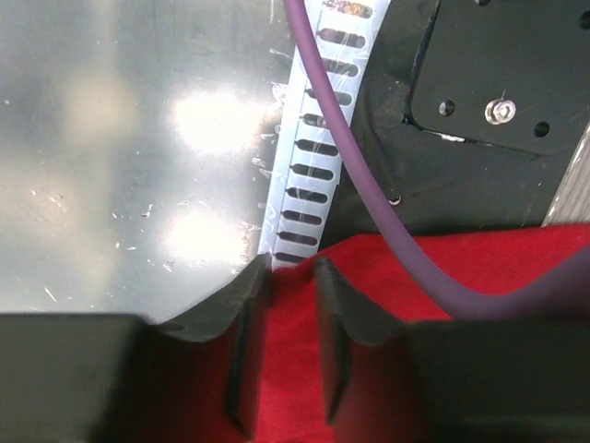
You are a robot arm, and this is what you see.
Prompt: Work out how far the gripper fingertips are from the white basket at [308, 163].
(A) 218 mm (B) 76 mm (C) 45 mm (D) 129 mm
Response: C

